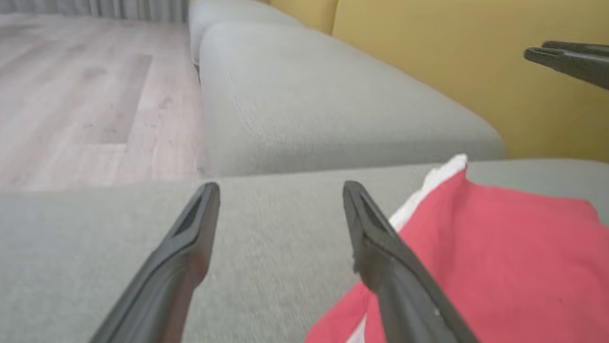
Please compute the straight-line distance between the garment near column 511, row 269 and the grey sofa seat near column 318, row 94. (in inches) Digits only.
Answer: 18.0
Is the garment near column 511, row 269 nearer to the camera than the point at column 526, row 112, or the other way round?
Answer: garment near column 511, row 269
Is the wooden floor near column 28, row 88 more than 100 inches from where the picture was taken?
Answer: nope
